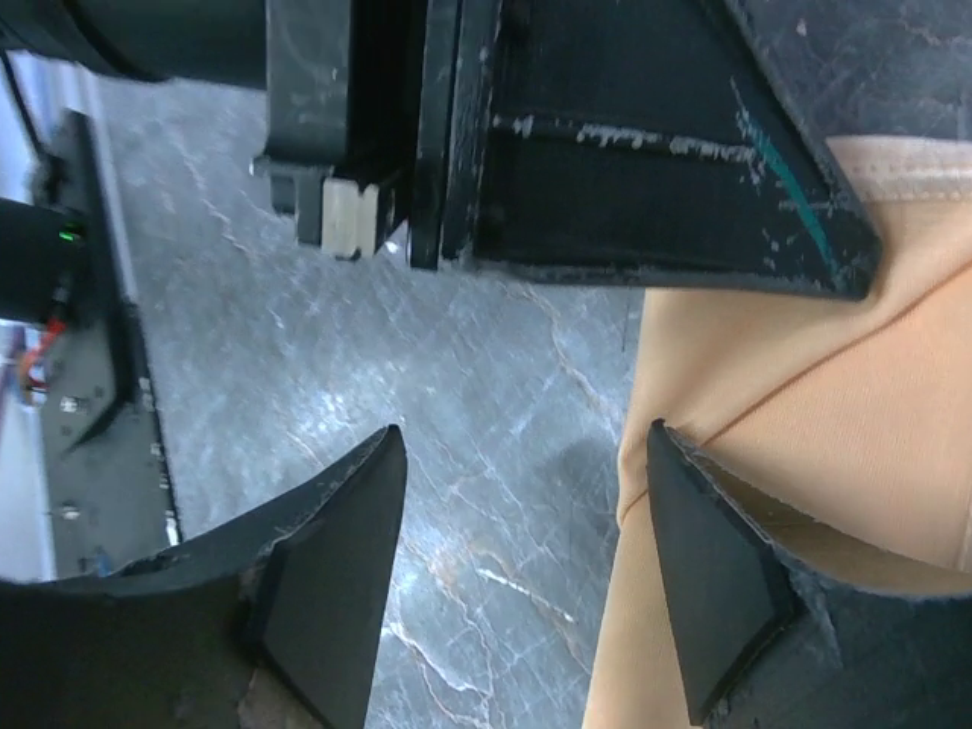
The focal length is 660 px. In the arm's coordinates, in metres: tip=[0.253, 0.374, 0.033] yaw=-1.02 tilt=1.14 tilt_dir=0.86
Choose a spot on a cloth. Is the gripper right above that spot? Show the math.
Cloth: pixel (949, 410)
Spot straight below the gripper: (582, 443)
Error right in the image ≈ 0.082 m
Error up in the image ≈ 0.005 m
Image right, in the arm's axes = (cos(yaw), sin(yaw)) = (cos(-1.02), sin(-1.02)) = (0.523, -0.852)
Image up, in the arm's axes = (-sin(yaw), cos(yaw)) = (0.852, 0.523)
Move = error right × image right + error up × image up = 0.082 × (0.523, -0.852) + 0.005 × (0.852, 0.523) = (0.047, -0.067) m
New position = tip + move = (0.253, 0.374) + (0.047, -0.067) = (0.300, 0.307) m
Distance to move = √(0.047² + (-0.067)²) = 0.082 m
Lined up (within 0.02 m)? 0.082 ≥ 0.02, so no
